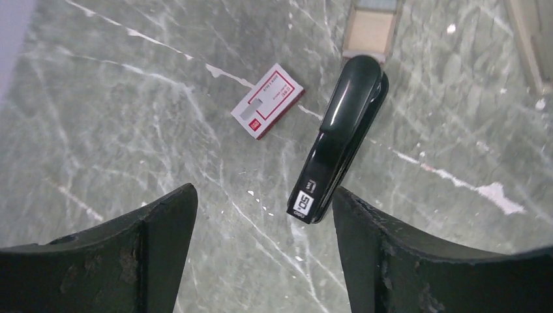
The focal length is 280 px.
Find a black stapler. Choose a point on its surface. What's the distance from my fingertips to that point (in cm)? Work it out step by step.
Where the fingertips would meet: at (264, 191), depth ≈ 14.9 cm
Black stapler: at (360, 94), depth ≈ 20.4 cm
Forward = object depth − fingertip depth = 20.4 − 14.9 = 5.5 cm
Right of the fingertips ≈ 6.7 cm
Down from the fingertips ≈ -6.4 cm
Straight-line distance = √(forward² + right² + down²) = √(5.5² + 6.7² + (-6.4)²) = 10.8 cm
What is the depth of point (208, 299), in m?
0.309
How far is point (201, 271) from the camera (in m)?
0.311
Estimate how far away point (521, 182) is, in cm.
23.2
